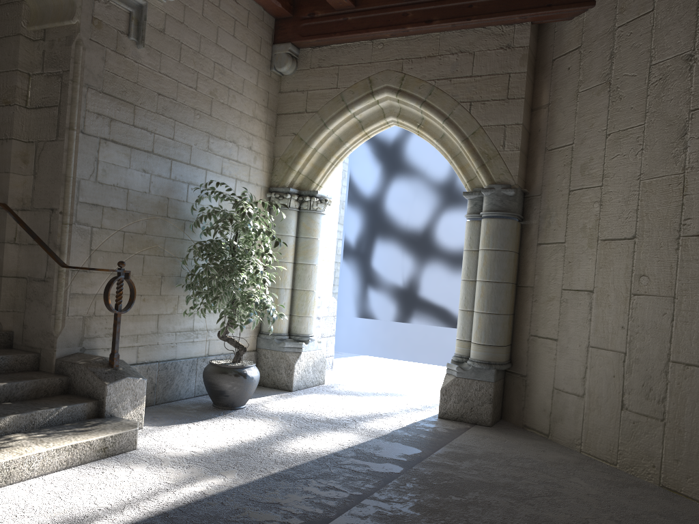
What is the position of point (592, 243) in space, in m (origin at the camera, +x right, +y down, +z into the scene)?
(1.56, -0.30, 3.90)

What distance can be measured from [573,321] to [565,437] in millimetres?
765

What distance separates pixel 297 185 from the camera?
5.32 metres

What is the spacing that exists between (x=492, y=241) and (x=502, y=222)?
0.16 meters

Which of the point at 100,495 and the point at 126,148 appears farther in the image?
the point at 126,148

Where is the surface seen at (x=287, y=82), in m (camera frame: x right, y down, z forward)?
(-0.54, -1.81, 5.25)

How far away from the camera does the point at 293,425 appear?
3968mm

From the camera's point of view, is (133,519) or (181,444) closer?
(133,519)

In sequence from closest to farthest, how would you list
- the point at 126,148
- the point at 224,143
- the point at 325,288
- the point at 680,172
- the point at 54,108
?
1. the point at 680,172
2. the point at 54,108
3. the point at 126,148
4. the point at 224,143
5. the point at 325,288

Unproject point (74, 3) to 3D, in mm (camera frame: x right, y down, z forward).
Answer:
(-1564, -1627, 3434)

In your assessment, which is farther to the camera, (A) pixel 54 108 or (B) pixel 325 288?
(B) pixel 325 288

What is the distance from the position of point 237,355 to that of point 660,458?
274 cm

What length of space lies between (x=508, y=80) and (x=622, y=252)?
5.22 feet

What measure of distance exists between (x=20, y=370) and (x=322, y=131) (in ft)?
9.63

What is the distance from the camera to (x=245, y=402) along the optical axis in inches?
170

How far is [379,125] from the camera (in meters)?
5.07

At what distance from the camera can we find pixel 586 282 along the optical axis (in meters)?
3.93

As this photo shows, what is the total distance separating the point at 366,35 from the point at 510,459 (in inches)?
133

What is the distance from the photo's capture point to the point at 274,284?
523 cm

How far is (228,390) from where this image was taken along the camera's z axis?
4.19 metres

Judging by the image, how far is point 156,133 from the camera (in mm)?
4054

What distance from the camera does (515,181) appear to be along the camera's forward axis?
4.37 meters

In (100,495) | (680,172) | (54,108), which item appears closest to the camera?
(100,495)
